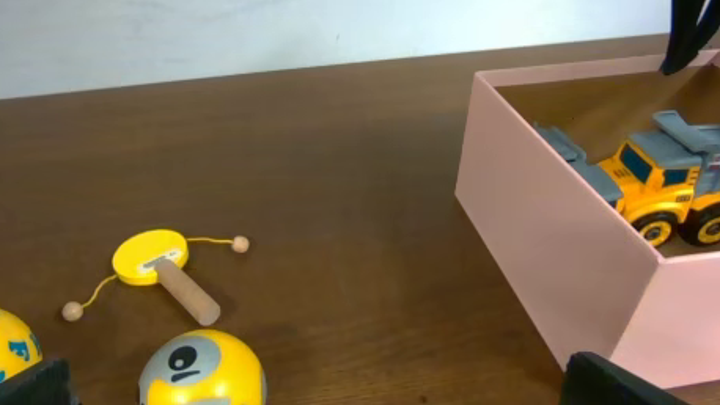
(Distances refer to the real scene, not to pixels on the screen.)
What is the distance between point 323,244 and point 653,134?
233mm

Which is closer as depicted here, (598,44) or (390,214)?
(390,214)

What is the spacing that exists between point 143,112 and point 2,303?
262 millimetres

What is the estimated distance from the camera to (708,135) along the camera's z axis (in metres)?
0.349

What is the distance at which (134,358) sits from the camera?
0.280 meters

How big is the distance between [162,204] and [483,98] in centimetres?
25.2

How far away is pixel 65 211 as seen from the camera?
0.385m

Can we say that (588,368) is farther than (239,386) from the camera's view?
No

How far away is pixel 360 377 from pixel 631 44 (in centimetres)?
61.7

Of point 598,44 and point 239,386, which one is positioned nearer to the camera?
point 239,386

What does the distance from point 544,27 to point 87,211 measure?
0.579 m

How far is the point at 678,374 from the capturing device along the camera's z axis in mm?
272

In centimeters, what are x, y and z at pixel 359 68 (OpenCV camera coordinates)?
(-0.2, -16.0, 61.0)

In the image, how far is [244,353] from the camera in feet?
0.743

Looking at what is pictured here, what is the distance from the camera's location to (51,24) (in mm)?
510

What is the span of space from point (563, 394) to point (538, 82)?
29.4cm

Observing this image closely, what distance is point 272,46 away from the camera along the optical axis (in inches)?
23.12

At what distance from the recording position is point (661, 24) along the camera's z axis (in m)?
0.713

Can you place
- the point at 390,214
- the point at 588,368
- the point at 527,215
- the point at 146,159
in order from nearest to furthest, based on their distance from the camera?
1. the point at 588,368
2. the point at 527,215
3. the point at 390,214
4. the point at 146,159

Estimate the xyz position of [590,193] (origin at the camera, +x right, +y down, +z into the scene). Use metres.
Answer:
(0.107, -0.004, 0.245)

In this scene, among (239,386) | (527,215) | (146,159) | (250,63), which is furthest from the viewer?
(250,63)

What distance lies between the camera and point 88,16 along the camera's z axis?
0.516 m

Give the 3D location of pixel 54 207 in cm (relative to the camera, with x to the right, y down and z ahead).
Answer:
(-24.2, 0.4, 38.6)
